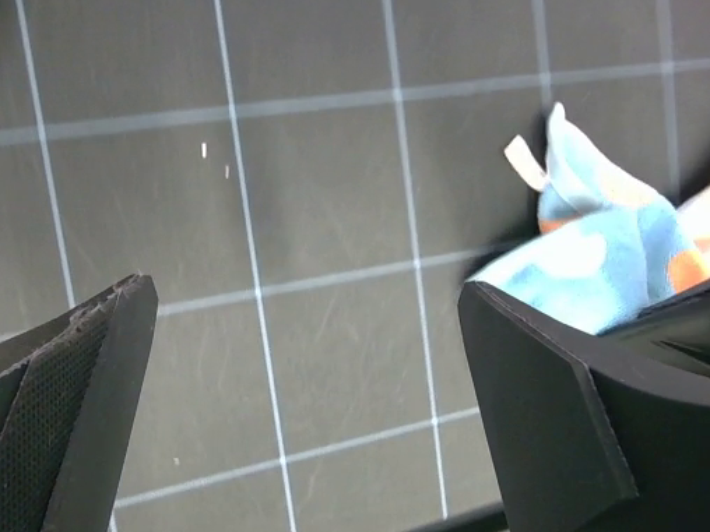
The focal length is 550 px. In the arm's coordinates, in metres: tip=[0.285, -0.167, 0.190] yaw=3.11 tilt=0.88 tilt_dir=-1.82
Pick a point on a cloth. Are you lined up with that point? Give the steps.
Cloth: pixel (615, 250)
Where the gripper would land if lowered vertically: (233, 248)
Gap right in the picture ≈ 0.217 m
Gap up in the picture ≈ -0.001 m
Picture right, in the arm's axes = (cos(yaw), sin(yaw)) = (cos(3.11), sin(3.11)) = (-1.000, 0.032)
Picture up, in the arm's axes = (-sin(yaw), cos(yaw)) = (-0.032, -1.000)
Move = gap right × picture right + gap up × picture up = 0.217 × (-1.000, 0.032) + (-0.001) × (-0.032, -1.000) = (-0.217, 0.008) m
Goal = tip + move = (0.285, -0.167) + (-0.217, 0.008) = (0.068, -0.159) m
Distance to move = √((-0.217)² + 0.008²) = 0.217 m
Lined up (within 0.02 m)? 0.217 ≥ 0.02, so no
